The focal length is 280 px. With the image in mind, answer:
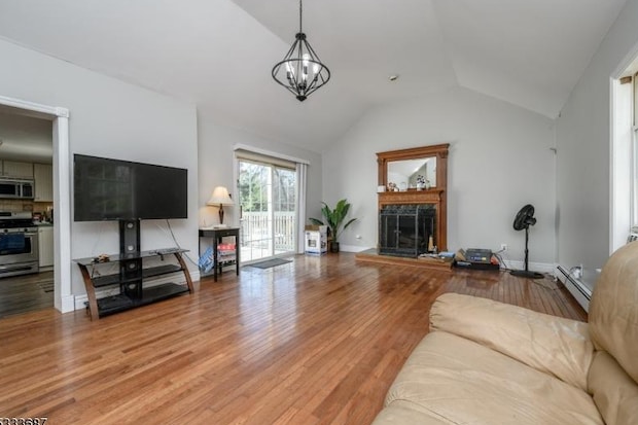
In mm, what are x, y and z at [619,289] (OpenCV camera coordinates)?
(1081, 277, 992)

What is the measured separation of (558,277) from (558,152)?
1.91 m

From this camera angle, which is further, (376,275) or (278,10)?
(376,275)

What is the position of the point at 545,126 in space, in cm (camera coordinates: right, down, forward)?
(377, -143, 461)

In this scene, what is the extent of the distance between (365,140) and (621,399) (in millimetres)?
6082

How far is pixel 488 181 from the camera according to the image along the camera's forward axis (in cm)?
508

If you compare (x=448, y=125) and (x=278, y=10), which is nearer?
(x=278, y=10)

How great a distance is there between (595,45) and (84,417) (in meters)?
4.60

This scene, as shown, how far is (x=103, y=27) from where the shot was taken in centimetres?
276

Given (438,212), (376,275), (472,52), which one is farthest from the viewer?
(438,212)

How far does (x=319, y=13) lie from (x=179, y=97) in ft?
7.00

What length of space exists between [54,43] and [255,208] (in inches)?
135

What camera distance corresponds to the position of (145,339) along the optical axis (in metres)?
2.34

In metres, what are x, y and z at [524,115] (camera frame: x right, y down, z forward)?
(3.52, -1.66, 4.76)

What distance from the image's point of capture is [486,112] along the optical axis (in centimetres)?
508

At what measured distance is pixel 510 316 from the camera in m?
1.35

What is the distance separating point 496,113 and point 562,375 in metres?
5.07

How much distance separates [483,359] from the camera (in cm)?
117

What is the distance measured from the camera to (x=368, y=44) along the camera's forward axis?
379cm

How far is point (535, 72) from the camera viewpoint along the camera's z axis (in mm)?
3301

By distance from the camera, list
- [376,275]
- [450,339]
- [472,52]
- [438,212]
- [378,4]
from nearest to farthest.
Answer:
[450,339], [378,4], [472,52], [376,275], [438,212]

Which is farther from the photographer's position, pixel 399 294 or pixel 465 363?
pixel 399 294

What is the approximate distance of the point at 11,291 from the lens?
12.0 feet
